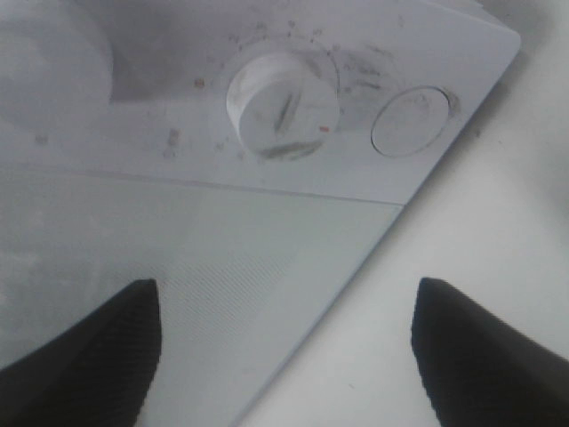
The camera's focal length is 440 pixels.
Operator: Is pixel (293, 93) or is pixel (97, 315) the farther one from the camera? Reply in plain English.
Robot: Probably pixel (293, 93).
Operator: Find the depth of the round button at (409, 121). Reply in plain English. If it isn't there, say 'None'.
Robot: Maybe 18.6 centimetres.
